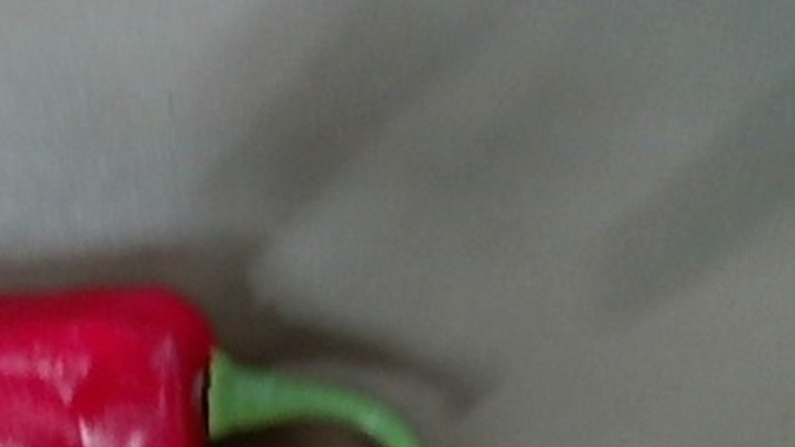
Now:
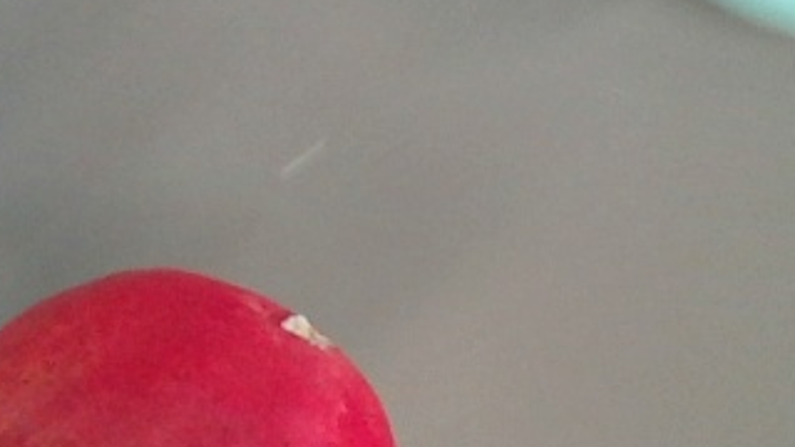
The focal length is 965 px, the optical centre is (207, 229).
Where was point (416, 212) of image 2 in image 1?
out of view
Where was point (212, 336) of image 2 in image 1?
moved
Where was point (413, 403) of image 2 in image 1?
out of view
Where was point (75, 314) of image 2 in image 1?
moved
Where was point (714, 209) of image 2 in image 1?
out of view
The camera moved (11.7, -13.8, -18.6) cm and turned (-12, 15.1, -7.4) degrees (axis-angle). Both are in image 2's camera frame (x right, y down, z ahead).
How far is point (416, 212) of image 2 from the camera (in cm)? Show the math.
In image 1: out of view, so can't triangulate
Estimated depth ≈ 32.8 cm
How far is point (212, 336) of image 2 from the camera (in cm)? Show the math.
In image 1: it moved, so can't triangulate
Estimated depth ≈ 13.2 cm
